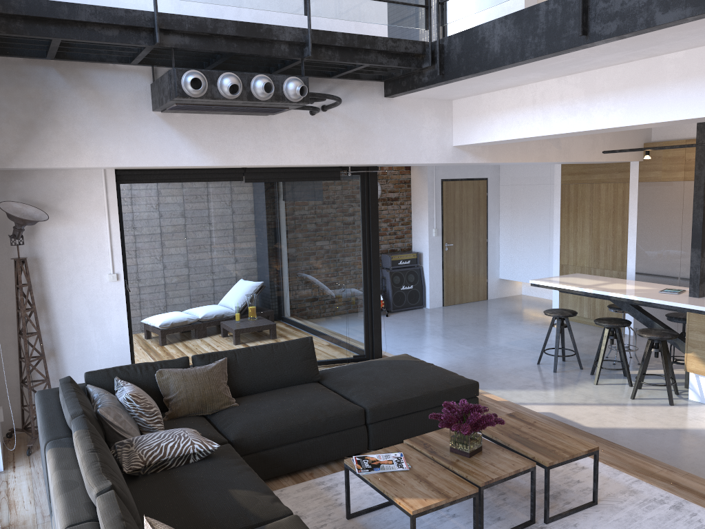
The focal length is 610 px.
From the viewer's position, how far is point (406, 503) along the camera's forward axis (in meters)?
2.89

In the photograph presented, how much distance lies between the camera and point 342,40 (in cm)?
461

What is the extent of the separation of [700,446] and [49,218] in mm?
5323

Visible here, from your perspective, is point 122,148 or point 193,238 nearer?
point 122,148

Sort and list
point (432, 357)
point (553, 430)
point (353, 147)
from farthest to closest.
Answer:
point (432, 357)
point (353, 147)
point (553, 430)

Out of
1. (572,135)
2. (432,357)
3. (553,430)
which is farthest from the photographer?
(432,357)

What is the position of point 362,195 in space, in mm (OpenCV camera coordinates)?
(103, -814, 6322)

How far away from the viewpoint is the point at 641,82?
431 cm

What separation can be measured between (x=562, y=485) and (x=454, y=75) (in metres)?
3.09

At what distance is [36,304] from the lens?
4.78 metres

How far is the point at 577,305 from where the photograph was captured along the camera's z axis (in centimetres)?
876

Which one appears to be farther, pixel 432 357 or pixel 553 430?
pixel 432 357

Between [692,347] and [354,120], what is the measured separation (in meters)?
3.67

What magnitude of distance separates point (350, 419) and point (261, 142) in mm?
2437

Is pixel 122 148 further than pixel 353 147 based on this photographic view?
No

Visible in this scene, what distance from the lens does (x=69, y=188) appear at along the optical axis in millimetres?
4809

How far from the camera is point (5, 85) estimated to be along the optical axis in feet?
13.7

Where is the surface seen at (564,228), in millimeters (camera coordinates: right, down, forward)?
(3065, -657, 8811)

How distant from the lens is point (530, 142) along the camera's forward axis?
21.9ft

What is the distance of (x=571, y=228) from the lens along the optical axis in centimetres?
872

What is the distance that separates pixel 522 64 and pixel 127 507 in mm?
3686

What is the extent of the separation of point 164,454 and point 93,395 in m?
0.81

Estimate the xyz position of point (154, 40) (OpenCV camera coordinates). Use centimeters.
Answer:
(-129, -152, 396)
